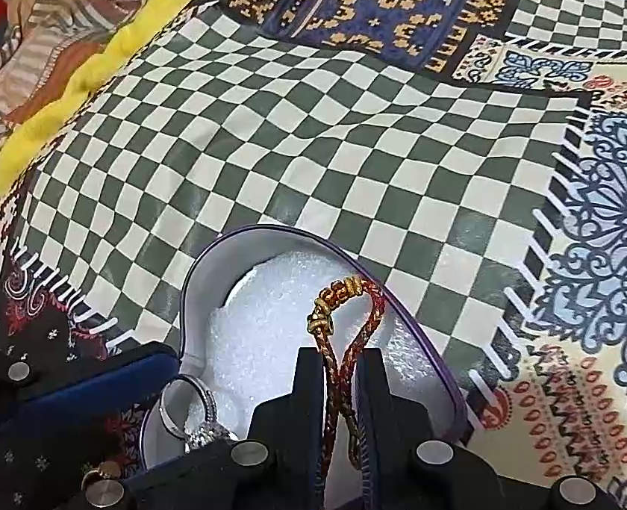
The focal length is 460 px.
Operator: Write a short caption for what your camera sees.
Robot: A gripper holds a red and gold braided cord over an open, foam-lined box on patterned fabric.
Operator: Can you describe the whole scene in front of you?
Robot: My dark gripper fingers are around a braided cord above an open container with a purple rim and white foam inside. A silver-coloured ring with a sparkly setting is near the container's left side. Underneath is a patchwork-style fabric with checks, floral designs and other patterns, and a strip of yellow runs along the upper left.
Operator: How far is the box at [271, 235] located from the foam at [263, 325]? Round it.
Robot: 3 cm
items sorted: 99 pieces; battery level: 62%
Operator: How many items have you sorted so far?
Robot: 99 pieces
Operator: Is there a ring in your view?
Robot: Yes, a silver-coloured one.
